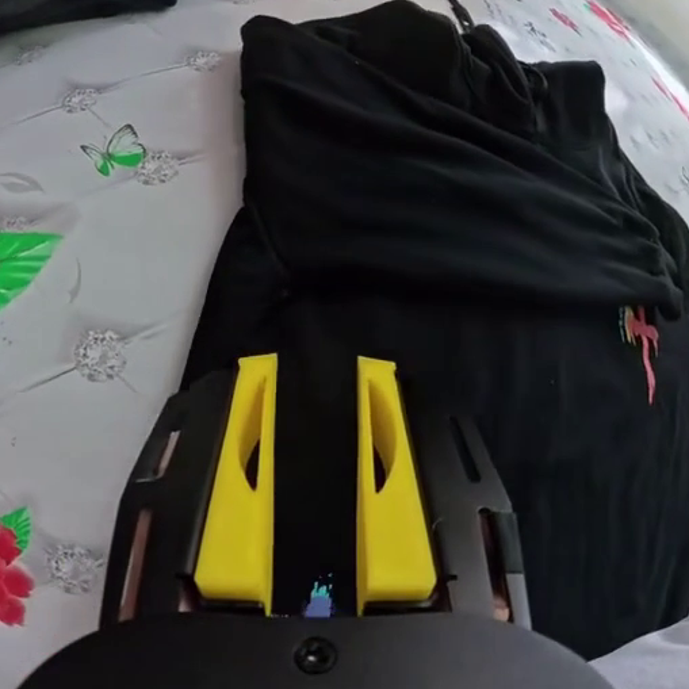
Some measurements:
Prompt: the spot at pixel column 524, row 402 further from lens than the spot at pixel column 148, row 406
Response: Yes

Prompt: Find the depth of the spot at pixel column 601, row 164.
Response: 15.2 inches

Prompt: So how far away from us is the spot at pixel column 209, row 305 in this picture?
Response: 9.4 inches

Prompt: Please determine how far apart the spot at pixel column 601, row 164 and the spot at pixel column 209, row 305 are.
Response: 18.9 inches

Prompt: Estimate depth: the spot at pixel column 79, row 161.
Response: 9.3 inches

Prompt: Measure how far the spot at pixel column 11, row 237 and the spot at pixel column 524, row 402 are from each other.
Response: 16.3 inches

